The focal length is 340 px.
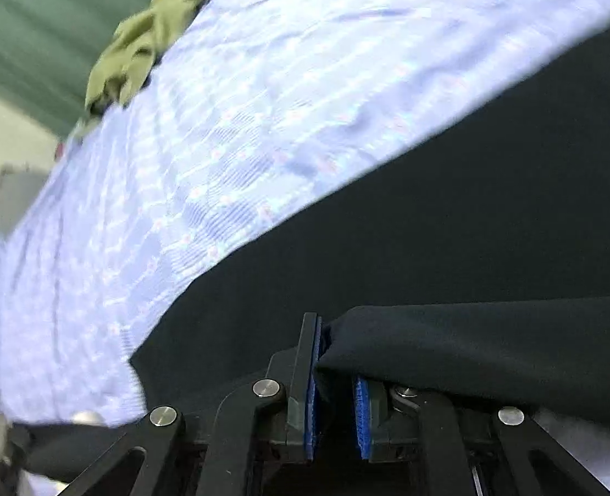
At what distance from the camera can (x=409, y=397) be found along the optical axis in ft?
0.233

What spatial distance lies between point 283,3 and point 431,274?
0.625m

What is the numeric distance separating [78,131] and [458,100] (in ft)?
5.136

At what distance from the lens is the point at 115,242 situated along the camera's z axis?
21.66 inches

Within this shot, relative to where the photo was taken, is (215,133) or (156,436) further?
(215,133)

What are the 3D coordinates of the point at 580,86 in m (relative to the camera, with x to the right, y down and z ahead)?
(0.262, -0.153, 0.219)

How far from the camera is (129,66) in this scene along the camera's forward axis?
843 mm

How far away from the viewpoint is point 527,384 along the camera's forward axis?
0.210ft

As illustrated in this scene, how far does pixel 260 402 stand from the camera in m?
0.071

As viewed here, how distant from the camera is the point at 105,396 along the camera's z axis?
0.466m

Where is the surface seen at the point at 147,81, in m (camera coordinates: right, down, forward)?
(-0.466, -0.468, 0.824)

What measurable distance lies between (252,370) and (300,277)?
98mm

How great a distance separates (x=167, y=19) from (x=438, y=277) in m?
1.090

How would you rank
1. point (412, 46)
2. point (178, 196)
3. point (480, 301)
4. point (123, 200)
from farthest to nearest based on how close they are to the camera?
point (123, 200), point (178, 196), point (412, 46), point (480, 301)

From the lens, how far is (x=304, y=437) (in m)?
0.064

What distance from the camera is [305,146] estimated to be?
1.202ft

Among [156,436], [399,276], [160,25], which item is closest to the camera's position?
[156,436]

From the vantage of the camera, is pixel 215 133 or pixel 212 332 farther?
pixel 215 133

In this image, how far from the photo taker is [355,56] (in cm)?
38.1

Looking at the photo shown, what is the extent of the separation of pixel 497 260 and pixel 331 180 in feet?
0.584

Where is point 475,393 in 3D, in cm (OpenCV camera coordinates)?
(3.9, 3.5, 6.8)

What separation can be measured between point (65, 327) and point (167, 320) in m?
0.445

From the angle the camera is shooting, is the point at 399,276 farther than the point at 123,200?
No
